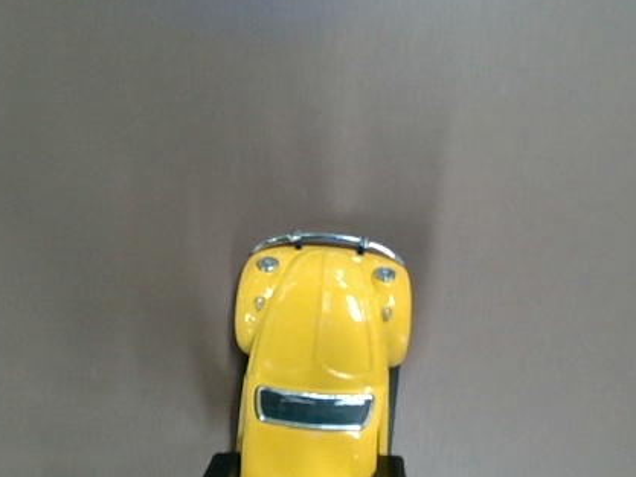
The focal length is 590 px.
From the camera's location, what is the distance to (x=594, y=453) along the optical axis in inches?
7.13

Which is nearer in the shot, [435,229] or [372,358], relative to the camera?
[372,358]

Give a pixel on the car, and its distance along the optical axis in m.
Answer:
(313, 412), 0.144 m

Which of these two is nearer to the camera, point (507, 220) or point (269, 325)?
point (269, 325)

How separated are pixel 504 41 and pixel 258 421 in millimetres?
124

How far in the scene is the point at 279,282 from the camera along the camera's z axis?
0.155 m

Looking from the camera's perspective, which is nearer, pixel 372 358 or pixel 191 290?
pixel 372 358

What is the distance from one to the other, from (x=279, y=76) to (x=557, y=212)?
0.294 feet

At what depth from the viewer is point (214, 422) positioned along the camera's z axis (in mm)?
176

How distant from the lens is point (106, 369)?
0.569 feet

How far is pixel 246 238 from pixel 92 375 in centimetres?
6.1

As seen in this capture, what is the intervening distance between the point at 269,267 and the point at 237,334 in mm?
20

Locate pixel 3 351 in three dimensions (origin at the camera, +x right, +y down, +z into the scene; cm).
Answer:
(-9.0, 3.3, 17.2)

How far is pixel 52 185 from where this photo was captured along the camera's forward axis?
0.168m

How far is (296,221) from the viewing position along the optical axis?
170 millimetres

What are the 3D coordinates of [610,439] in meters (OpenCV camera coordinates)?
(0.094, 0.065, 0.181)

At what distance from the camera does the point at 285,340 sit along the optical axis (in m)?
0.149

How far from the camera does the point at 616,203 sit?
0.173 metres
